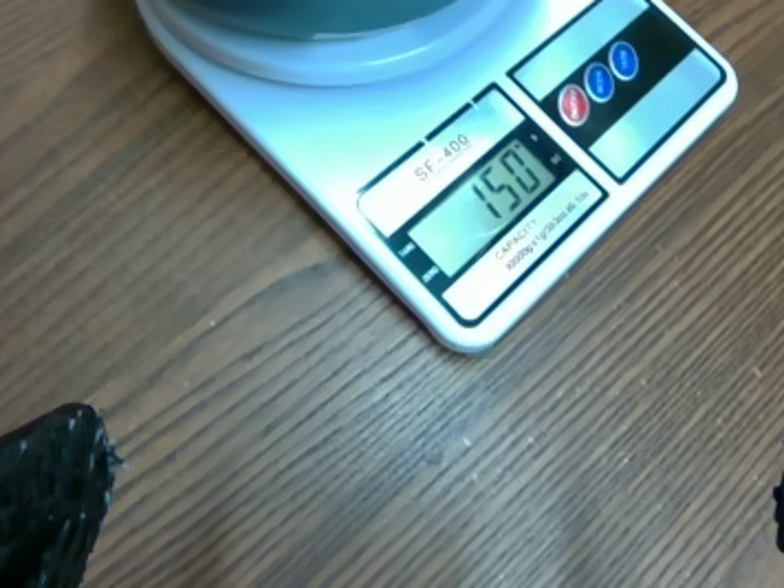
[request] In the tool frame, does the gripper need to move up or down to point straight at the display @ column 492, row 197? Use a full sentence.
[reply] To aim directly at the display @ column 492, row 197, the end effector must shift, in its own frame, down.
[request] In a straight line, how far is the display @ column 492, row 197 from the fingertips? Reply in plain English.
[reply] Straight-line range from the fingertips to the display @ column 492, row 197: 142 millimeters.
